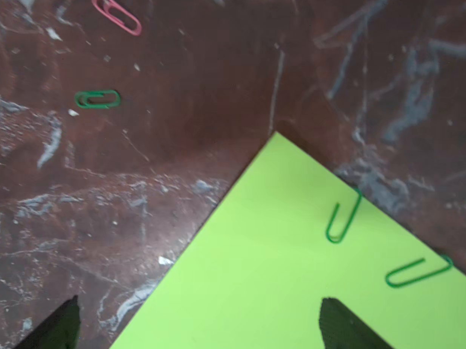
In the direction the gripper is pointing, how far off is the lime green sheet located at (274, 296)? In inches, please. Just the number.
1.5
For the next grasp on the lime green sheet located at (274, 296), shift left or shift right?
right
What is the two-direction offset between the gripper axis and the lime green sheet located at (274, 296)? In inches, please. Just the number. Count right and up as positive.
(1.7, -1.6)
